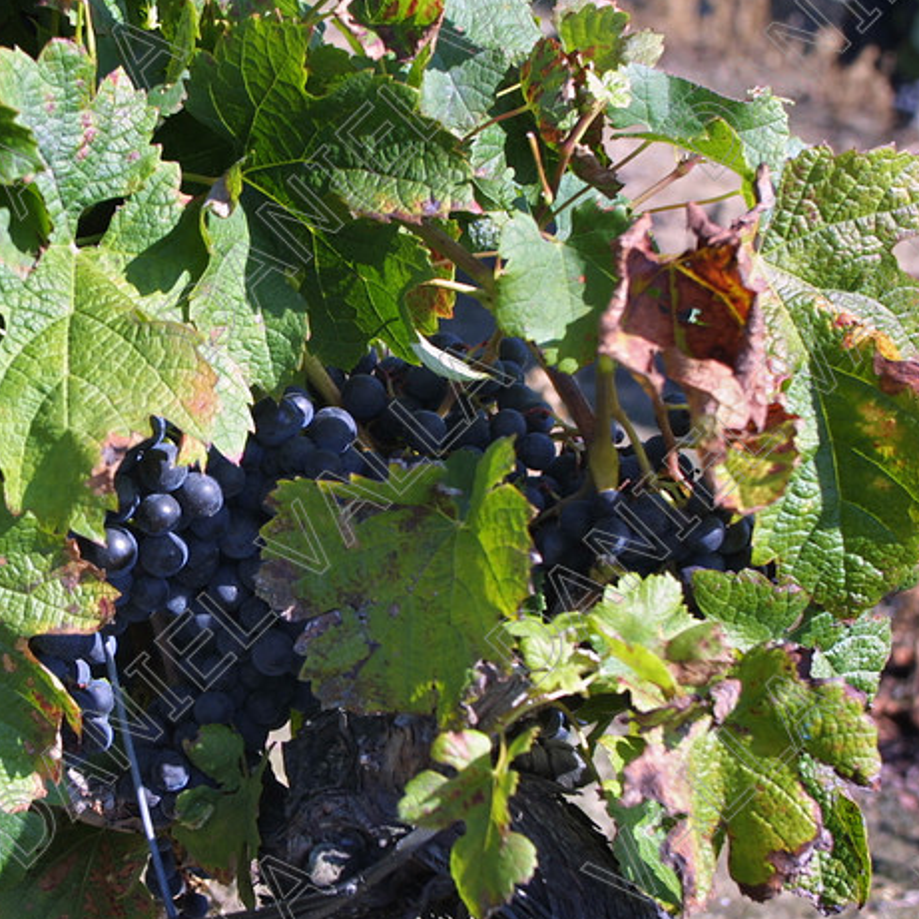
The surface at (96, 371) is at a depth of 0.595 m.
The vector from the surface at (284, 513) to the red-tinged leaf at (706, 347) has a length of 0.133 m.
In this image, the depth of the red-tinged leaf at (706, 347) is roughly 0.590 m.
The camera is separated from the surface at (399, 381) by 0.708 m.
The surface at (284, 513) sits 0.631 m from the camera.
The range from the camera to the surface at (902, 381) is 0.614 m.
